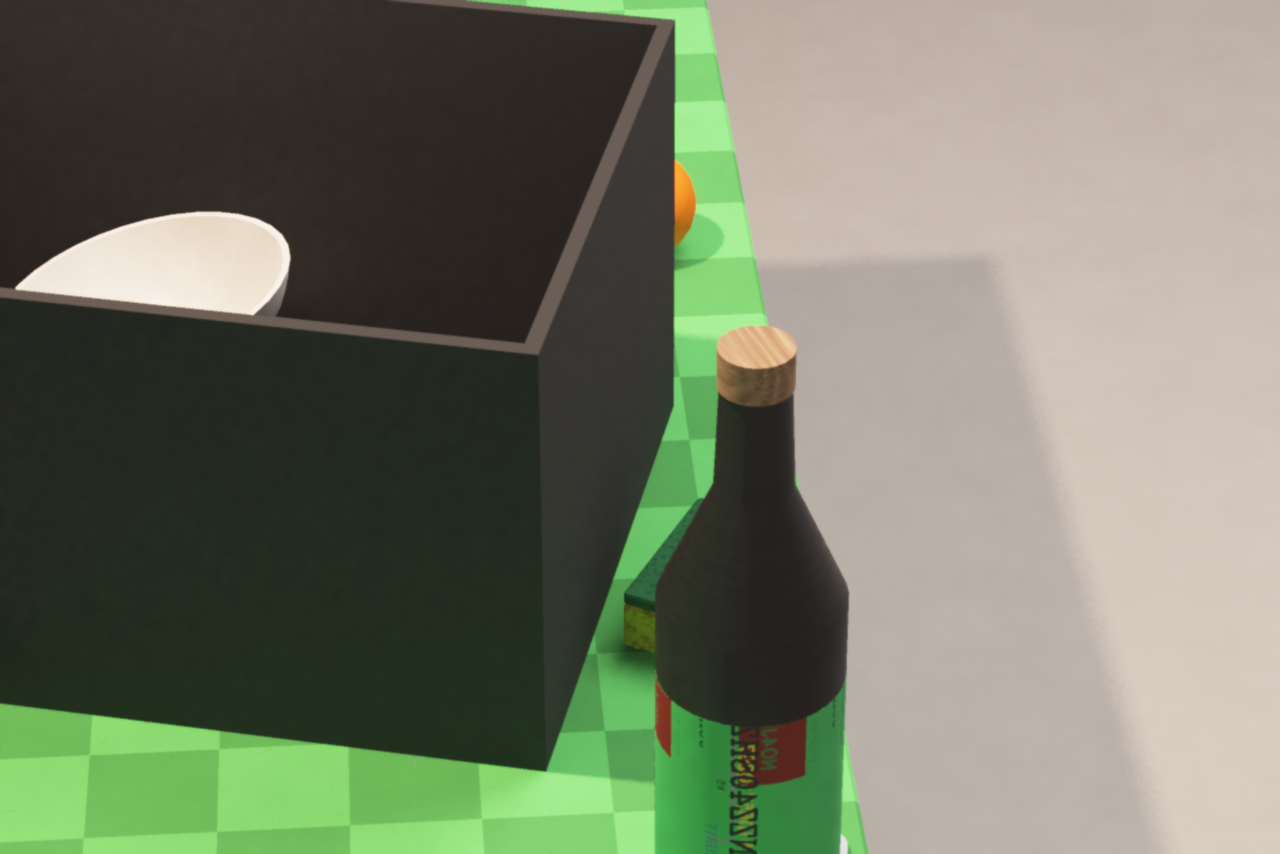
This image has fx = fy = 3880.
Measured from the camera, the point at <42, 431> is 1.67 metres away.
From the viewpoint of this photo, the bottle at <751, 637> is 1.48 metres away.
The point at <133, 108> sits 1.92 metres from the camera.
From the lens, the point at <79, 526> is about 1.70 metres away.
